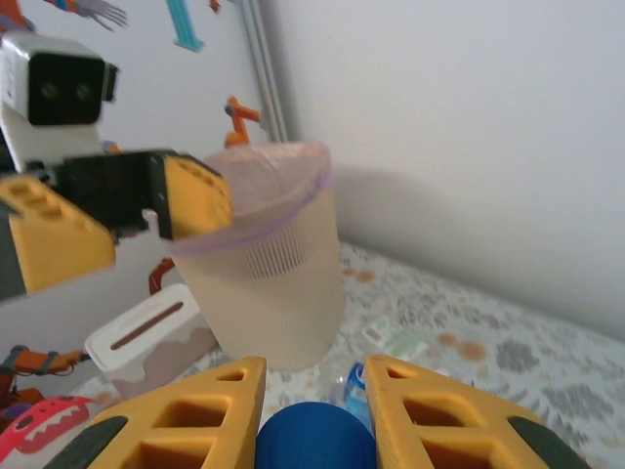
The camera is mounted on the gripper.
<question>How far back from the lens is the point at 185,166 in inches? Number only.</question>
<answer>10.3</answer>
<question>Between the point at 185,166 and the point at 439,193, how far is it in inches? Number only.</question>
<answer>21.9</answer>
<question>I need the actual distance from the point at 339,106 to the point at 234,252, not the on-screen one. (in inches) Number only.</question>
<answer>18.0</answer>
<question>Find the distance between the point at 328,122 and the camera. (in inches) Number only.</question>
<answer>33.3</answer>
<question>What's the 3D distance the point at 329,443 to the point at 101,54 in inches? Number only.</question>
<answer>29.1</answer>
